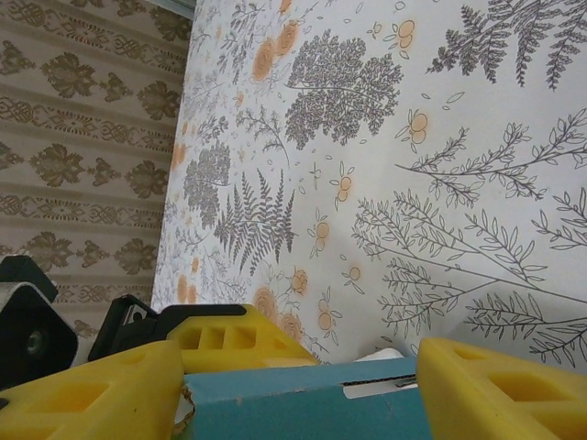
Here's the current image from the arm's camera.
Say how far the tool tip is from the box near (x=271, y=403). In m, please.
0.016 meters.
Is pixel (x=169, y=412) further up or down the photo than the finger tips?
Down.
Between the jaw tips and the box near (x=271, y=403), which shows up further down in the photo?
The box near (x=271, y=403).
